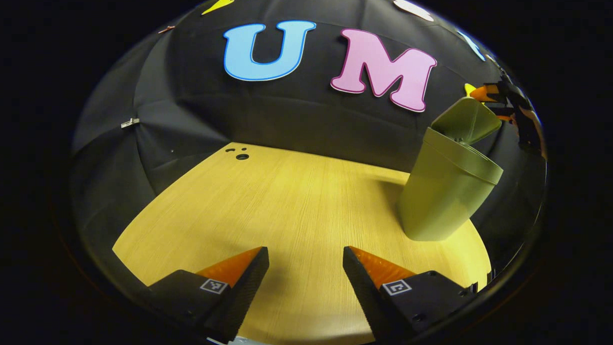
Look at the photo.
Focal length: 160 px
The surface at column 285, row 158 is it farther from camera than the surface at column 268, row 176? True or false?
True
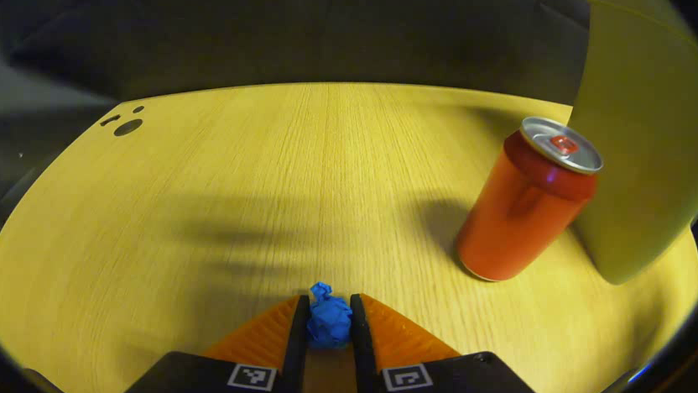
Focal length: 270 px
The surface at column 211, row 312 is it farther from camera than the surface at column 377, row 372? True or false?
True
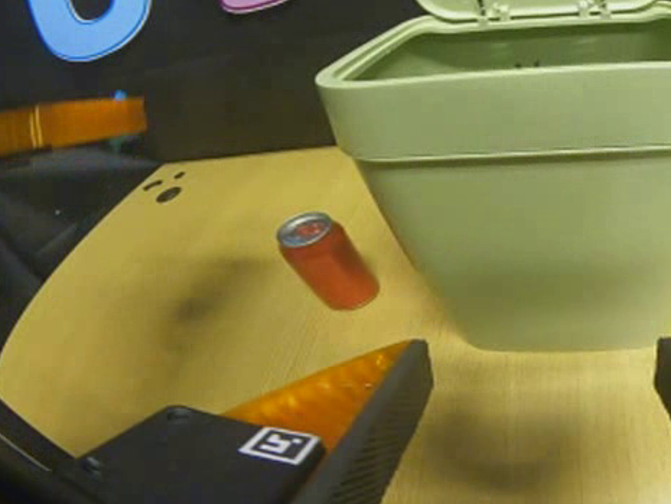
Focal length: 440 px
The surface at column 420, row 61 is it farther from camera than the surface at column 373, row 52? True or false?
True
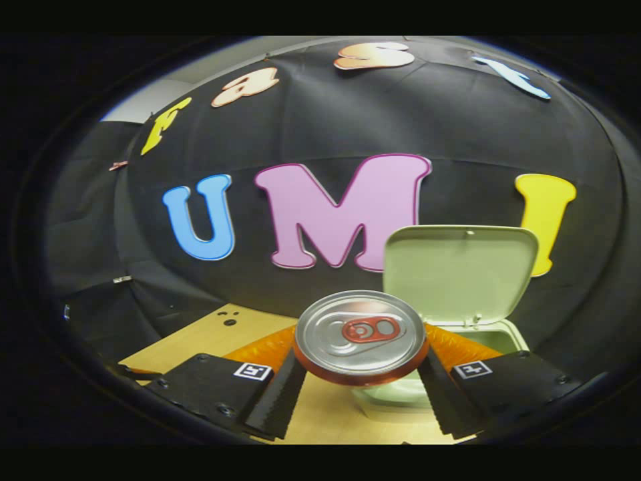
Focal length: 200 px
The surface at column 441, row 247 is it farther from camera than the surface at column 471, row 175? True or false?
False
